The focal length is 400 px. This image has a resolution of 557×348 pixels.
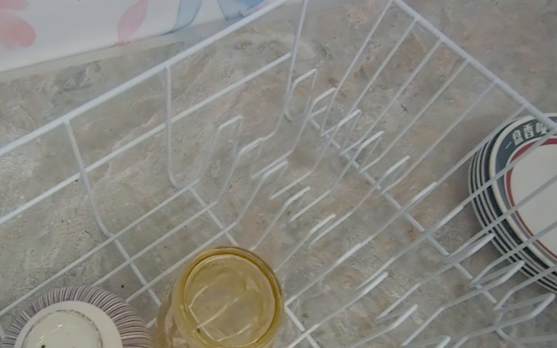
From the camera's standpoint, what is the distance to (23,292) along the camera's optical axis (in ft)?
0.93

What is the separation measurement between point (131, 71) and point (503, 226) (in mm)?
379

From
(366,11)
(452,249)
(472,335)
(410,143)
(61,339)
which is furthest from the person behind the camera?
(366,11)

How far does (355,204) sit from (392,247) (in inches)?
1.96

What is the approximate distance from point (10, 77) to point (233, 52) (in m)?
0.25

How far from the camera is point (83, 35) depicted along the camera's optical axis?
447 mm

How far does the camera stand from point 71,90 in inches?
15.98

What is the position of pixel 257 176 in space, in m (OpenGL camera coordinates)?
(-0.024, -0.004, -0.411)

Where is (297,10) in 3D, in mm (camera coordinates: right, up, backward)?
(13, 182, -561)

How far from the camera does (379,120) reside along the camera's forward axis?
1.612ft

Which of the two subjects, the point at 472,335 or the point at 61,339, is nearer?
the point at 61,339

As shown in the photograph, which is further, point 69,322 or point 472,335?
point 472,335

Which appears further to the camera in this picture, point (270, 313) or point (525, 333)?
point (525, 333)

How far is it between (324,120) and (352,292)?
176mm

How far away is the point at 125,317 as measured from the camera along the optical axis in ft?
0.80

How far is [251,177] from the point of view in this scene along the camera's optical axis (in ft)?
1.34

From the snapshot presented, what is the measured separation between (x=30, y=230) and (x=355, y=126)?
0.35 metres

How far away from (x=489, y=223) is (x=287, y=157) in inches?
7.33

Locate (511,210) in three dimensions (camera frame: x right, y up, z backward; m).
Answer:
(0.179, -0.033, -0.386)

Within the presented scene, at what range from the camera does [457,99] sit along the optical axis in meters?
0.54

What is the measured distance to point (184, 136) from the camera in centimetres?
41.2

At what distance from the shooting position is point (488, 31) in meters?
0.61

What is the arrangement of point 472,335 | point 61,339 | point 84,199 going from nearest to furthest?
point 61,339, point 84,199, point 472,335
